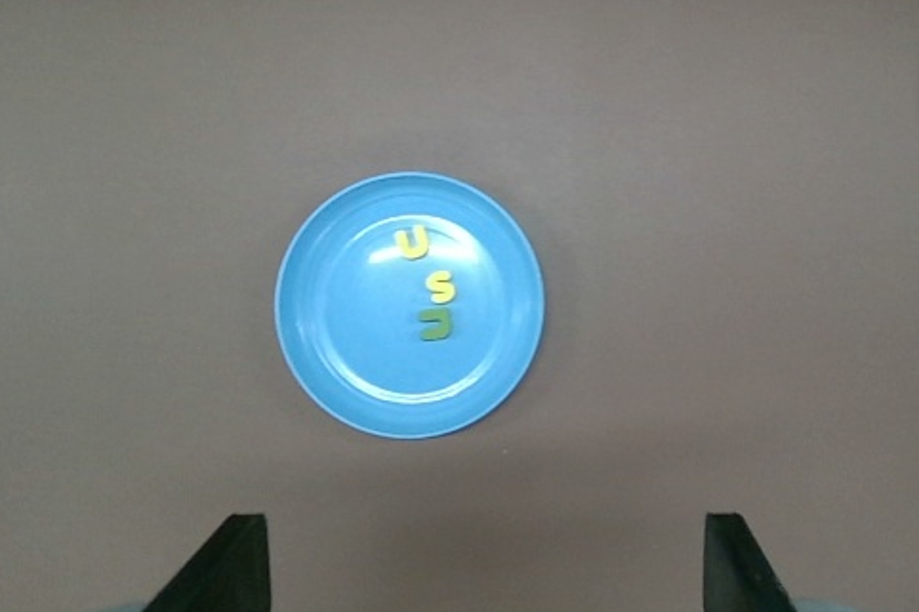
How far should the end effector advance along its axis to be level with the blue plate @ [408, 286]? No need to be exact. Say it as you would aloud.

forty centimetres

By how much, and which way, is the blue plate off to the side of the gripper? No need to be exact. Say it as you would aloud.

left: nine centimetres

